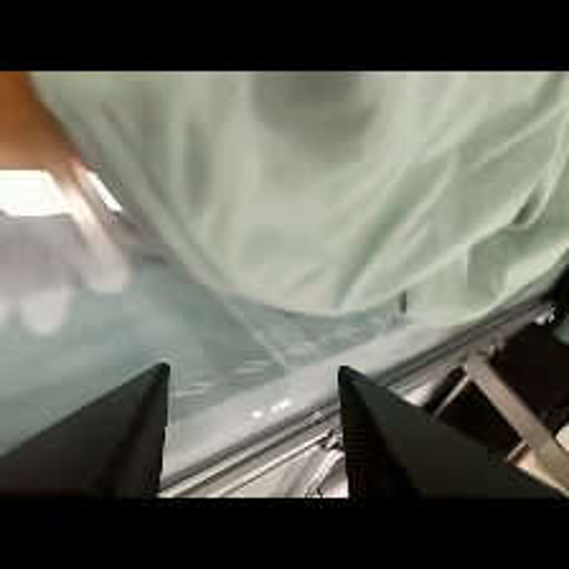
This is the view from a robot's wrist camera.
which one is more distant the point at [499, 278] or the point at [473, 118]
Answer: The point at [499, 278]
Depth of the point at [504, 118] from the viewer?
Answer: 11.4 in
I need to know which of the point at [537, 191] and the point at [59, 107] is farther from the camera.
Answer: The point at [537, 191]
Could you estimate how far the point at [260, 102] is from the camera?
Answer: 6.8 in
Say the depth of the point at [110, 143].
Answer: 5.9 in
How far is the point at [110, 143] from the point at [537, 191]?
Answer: 13.0 in
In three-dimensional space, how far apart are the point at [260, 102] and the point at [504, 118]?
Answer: 6.5 in
